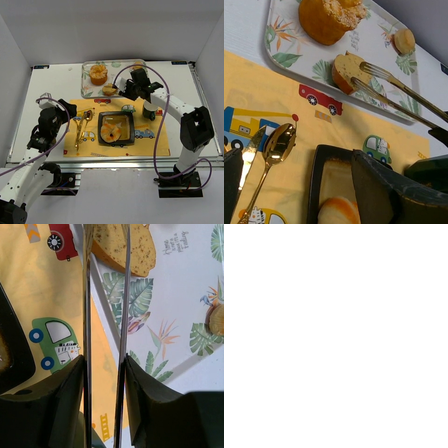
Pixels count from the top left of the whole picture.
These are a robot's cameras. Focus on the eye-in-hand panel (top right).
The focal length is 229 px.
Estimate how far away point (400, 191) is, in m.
0.079
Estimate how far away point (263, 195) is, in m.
0.325
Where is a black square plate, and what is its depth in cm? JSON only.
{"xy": [317, 178], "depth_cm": 35.7}
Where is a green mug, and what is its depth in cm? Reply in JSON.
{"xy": [439, 173], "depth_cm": 43.7}
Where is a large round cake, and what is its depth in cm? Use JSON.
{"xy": [329, 10], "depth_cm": 39.0}
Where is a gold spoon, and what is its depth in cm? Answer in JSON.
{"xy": [271, 156], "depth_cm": 33.2}
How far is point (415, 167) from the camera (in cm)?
49.6
